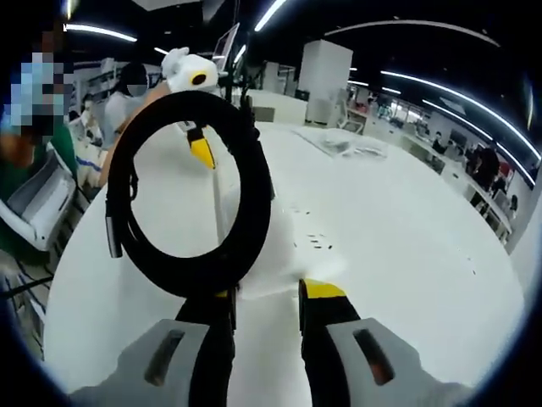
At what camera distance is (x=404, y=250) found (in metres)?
0.185

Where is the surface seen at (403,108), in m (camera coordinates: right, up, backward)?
(3.790, 2.663, -3.471)

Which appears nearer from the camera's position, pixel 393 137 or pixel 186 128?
pixel 186 128

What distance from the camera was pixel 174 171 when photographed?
0.269 meters

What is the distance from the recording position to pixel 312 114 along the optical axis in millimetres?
3985

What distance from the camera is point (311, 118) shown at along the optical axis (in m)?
4.030

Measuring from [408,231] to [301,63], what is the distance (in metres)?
5.487

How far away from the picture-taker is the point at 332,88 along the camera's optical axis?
3.664m

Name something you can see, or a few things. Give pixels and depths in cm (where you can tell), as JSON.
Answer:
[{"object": "bench", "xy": [407, 253], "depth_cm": 18.0}, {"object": "cable coil", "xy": [188, 196]}, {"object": "person", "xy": [127, 98]}]

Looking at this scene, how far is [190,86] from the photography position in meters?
0.198

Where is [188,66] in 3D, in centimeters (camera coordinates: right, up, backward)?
(-11.3, 19.0, -17.7)

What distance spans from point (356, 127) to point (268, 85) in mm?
3098

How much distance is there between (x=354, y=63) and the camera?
3.648 metres

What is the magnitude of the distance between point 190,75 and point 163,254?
0.233 m

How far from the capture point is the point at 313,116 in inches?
157.19

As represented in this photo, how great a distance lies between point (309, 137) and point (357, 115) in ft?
10.006

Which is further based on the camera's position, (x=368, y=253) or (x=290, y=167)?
(x=290, y=167)

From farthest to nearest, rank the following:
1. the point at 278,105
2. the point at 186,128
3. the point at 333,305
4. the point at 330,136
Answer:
1. the point at 278,105
2. the point at 330,136
3. the point at 186,128
4. the point at 333,305
